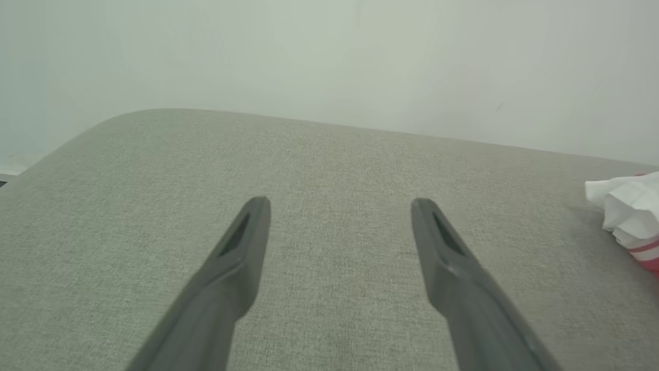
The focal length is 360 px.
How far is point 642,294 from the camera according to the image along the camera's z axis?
9.35 inches

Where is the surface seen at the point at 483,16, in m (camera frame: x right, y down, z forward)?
(0.241, -0.266, 0.552)

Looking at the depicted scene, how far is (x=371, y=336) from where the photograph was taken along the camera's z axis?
19.8 cm

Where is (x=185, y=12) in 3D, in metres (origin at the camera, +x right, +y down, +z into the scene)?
(-0.237, -0.285, 0.579)

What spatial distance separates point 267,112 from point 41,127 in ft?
1.560

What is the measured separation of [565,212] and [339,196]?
207 mm

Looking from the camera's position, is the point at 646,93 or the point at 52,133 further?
the point at 52,133

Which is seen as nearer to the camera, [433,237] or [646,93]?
[433,237]

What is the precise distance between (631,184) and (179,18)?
0.639 m

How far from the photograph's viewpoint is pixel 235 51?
604 mm

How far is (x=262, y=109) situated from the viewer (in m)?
0.648

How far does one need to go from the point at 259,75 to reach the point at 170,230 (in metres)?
0.427

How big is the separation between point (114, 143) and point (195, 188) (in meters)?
0.147

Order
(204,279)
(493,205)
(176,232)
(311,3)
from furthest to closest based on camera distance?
(311,3) → (493,205) → (176,232) → (204,279)

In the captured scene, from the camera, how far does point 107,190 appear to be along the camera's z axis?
11.76 inches

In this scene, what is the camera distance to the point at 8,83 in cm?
65.7

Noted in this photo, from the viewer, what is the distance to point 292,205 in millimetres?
287

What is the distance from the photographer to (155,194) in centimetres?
29.4

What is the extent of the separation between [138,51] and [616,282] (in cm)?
72.6

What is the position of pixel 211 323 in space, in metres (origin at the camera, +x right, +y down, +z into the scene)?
(-0.024, 0.028, 0.070)

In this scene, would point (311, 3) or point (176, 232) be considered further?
point (311, 3)

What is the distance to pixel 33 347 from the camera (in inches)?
7.11

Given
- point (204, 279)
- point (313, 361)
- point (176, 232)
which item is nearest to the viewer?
point (204, 279)
